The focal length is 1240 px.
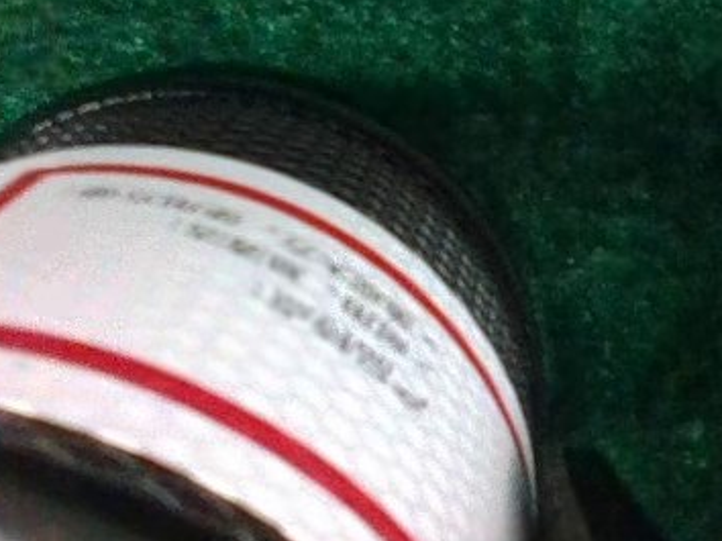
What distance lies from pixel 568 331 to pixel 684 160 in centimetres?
2.6

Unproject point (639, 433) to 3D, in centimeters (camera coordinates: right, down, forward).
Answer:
(3.5, 2.1, 15.7)

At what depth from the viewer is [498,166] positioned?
14.6 cm

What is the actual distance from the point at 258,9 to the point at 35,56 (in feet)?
0.091

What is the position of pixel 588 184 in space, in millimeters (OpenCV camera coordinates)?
(27, -10, 145)

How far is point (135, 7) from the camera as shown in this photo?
147 millimetres

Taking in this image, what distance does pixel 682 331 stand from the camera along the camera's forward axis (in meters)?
0.150

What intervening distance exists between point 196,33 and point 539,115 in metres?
0.041

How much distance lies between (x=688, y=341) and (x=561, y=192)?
25 millimetres

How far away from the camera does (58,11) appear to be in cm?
14.8

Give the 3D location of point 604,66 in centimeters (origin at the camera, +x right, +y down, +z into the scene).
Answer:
(2.8, -2.3, 13.9)

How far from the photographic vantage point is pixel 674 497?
0.159 metres

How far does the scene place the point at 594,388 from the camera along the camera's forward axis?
155 mm

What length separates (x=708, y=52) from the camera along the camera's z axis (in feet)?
0.449

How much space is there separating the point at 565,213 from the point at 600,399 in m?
0.025

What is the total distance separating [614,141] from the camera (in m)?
0.143

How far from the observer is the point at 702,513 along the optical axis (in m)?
0.160
